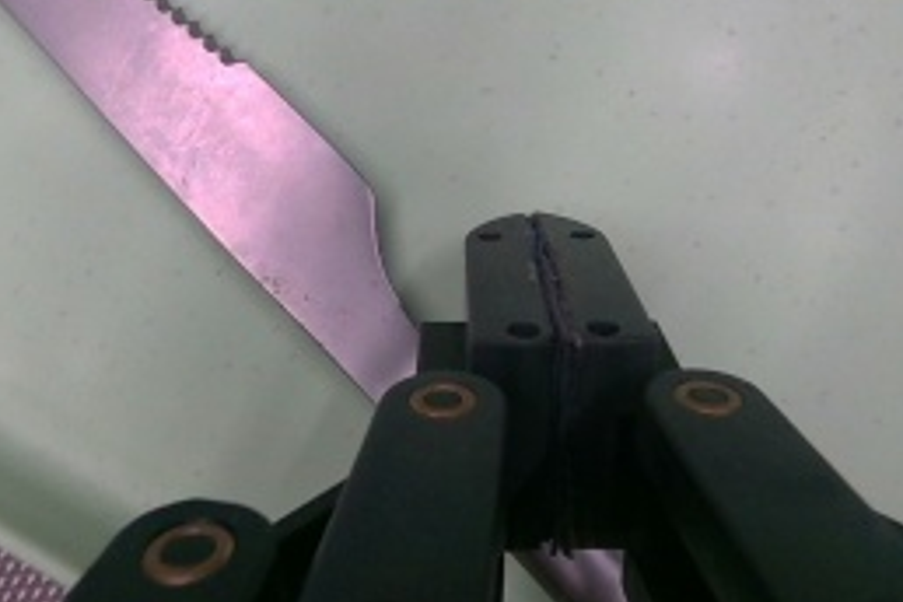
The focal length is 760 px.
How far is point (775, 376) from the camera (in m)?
0.111
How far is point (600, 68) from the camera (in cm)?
11.2
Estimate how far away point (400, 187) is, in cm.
11.2
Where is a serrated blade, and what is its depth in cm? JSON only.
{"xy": [278, 197], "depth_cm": 11.3}
